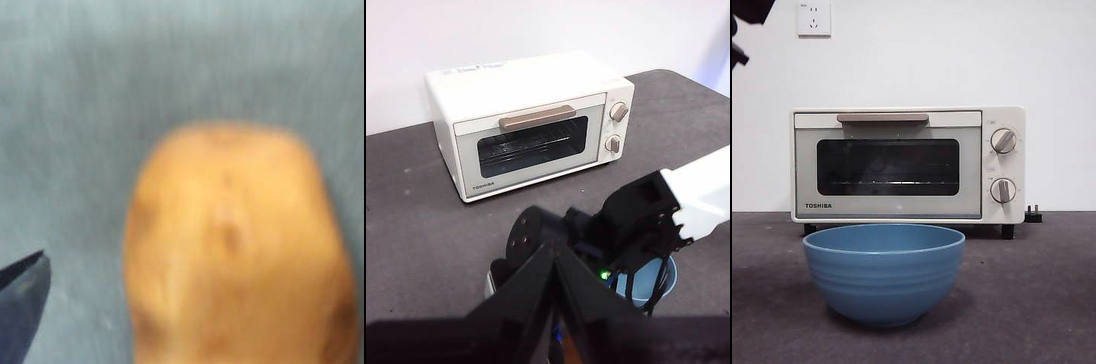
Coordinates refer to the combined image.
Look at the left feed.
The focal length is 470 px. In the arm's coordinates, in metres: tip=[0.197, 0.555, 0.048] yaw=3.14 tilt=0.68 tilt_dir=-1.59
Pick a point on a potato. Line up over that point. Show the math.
Potato: pixel (239, 268)
Where the gripper would land: (220, 262)
Error right in the image ≈ 0.004 m
Error up in the image ≈ -0.004 m
Image right, in the arm's axes = (cos(yaw), sin(yaw)) = (cos(3.14), sin(3.14)) = (-1.000, 0.002)
Image up, in the arm's axes = (-sin(yaw), cos(yaw)) = (-0.002, -1.000)
Move = error right * image right + error up * image up = 0.004 * (-1.000, 0.002) + (-0.004) * (-0.002, -1.000) = (-0.004, 0.004) m
Goal = tip + move = (0.197, 0.555) + (-0.004, 0.004) = (0.193, 0.559) m
Distance to move = sqrt((-0.004)^2 + 0.004^2) = 0.006 m
Already lined up (within 0.02 m)? 0.006 < 0.02, so yes
